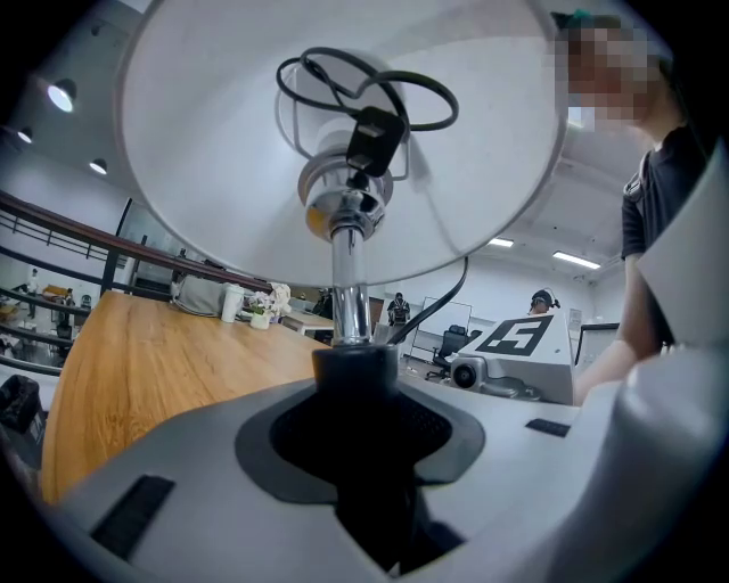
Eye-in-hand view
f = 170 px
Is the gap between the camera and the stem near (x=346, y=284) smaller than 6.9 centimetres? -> no
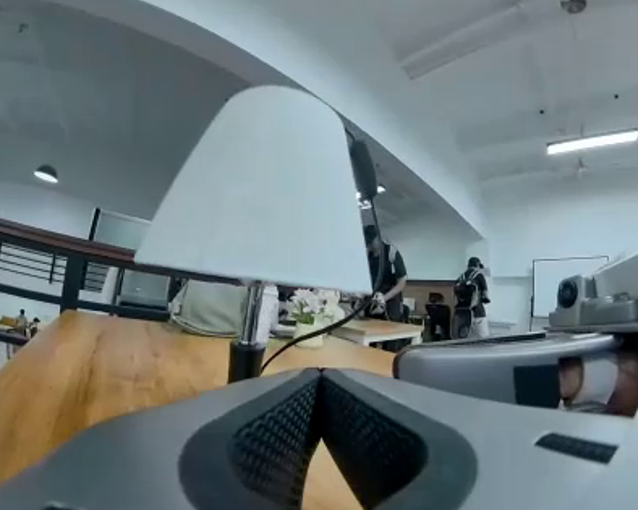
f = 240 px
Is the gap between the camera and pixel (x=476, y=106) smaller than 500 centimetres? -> yes
